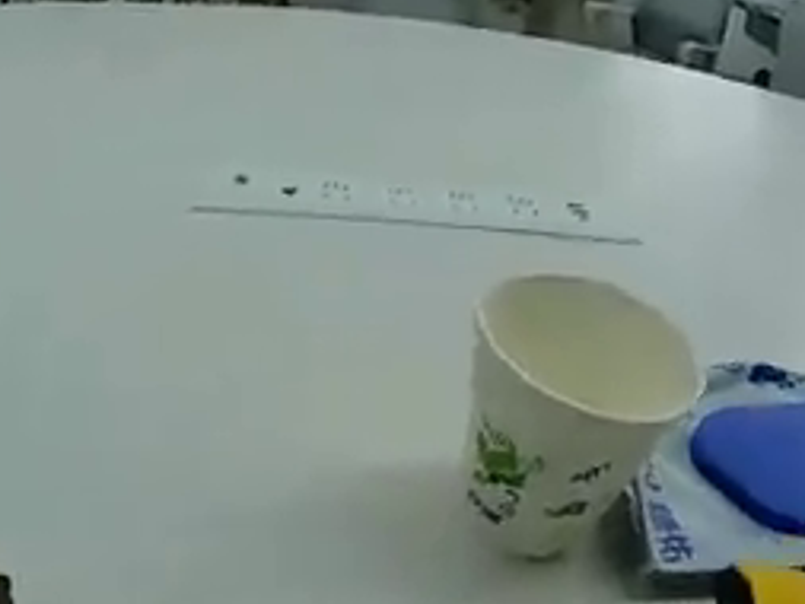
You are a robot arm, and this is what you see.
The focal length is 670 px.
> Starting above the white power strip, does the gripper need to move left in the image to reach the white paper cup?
No
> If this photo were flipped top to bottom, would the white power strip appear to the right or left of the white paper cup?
Left
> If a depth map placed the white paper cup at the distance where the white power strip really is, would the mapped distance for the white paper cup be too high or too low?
Too high
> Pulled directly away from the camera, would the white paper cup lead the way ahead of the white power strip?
No
